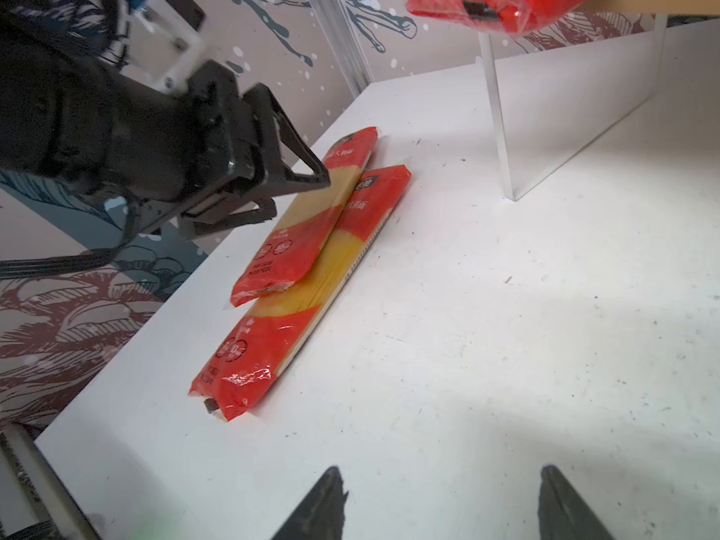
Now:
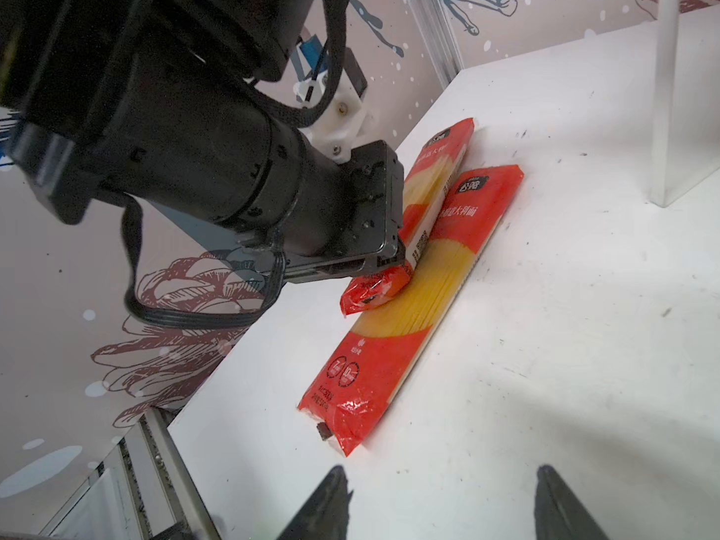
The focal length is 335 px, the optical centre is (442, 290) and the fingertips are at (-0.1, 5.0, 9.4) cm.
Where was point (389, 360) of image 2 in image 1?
[278, 336]
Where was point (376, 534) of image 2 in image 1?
[262, 493]
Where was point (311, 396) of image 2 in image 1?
[200, 378]
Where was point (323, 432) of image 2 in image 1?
[210, 406]
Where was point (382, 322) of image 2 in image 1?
[273, 304]
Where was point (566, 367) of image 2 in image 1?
[434, 329]
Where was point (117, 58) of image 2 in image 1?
out of view
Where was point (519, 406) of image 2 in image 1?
[396, 365]
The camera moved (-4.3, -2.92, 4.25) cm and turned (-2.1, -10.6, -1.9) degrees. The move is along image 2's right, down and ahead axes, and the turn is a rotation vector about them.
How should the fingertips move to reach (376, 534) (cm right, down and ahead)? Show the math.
Match in image 1: (262, 493)
Lens distortion: small
Without the rotation = (262, 493) rotated by (2.1, 10.6, 1.9) degrees = (332, 458)
Parallax in y = 458 − 534 = -76 px
Pixels from centre = 458 − 290 = 168 px
Depth = (focal length × move down − pixels from centre × move ahead) ÷ parallax = (335 × (-2.92) − 168 × 4.25) ÷ (-76) = (-978.2 − 714) ÷ (-76) = -1692.2 ÷ (-76) = 22.3 cm
Right of the camera ≈ -4.4 cm
Down from the camera ≈ 15.3 cm
From the fingertips = (right, down, depth) − fingertips = (-4.4, 15.3, 22.3) − (-0.1, 5.0, 9.4) = (-4.3, 10.3, 12.9) cm
If I closed now, would that point be between the fingertips? no
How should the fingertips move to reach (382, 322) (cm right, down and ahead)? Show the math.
Match in image 1: (273, 304)
Lens distortion: small
Without the rotation = (273, 304) rotated by (2.1, 10.6, 1.9) degrees = (345, 287)
Parallax in x = 345 − 382 = -37 px
Pixels from centre = 345 − 442 = -97 px
Depth = (focal length × move right − pixels from centre × move ahead) ÷ parallax = (335 × (-4.3) − (-97) × 4.25) ÷ (-37) = (-1440.5 − (-412.25)) ÷ (-37) = -1028.25 ÷ (-37) = 27.8 cm
Right of the camera ≈ -5.0 cm
Down from the camera ≈ 2.5 cm
From the fingertips = (right, down, depth) − fingertips = (-5.0, 2.5, 27.8) − (-0.1, 5.0, 9.4) = (-4.9, -2.5, 18.4) cm
If I closed now, would that point be between the fingertips? no
